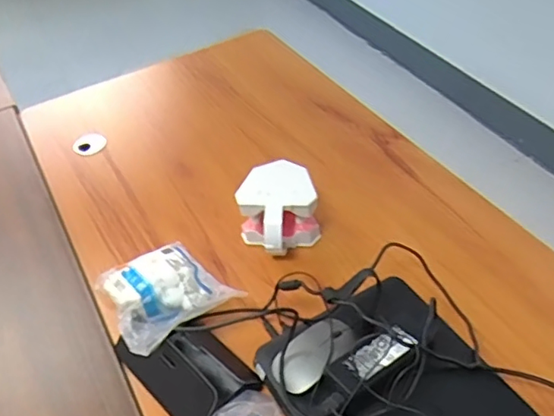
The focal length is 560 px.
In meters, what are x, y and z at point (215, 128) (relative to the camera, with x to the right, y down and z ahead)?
(-0.118, -0.153, 1.085)

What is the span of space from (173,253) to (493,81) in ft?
5.78

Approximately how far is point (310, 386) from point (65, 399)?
0.30 meters

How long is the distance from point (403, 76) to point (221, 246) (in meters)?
1.94

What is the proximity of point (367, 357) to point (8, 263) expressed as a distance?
56.4 cm

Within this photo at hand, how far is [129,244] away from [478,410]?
0.55 meters

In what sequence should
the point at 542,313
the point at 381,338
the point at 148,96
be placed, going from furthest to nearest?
the point at 148,96 → the point at 542,313 → the point at 381,338

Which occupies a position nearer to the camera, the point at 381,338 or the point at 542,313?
the point at 381,338

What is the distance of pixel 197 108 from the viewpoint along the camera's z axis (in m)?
1.14

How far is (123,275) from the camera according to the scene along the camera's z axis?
2.479 feet

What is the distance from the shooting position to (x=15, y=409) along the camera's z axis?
677 millimetres

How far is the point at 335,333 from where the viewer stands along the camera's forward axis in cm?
66.8

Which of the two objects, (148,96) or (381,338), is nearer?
(381,338)

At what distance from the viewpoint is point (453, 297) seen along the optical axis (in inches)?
29.50

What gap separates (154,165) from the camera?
1015mm

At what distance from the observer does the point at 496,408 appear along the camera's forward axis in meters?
0.60

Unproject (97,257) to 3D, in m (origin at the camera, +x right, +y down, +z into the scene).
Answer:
(-0.273, 0.076, 0.854)

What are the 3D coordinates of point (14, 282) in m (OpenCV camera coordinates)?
(-0.387, 0.109, 0.827)

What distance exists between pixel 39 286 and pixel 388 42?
7.342 ft

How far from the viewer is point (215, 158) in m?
1.02

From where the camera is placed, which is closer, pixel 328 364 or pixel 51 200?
pixel 328 364

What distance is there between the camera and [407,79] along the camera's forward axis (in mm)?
2546

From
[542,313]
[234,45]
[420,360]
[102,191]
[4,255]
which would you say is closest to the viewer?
[420,360]
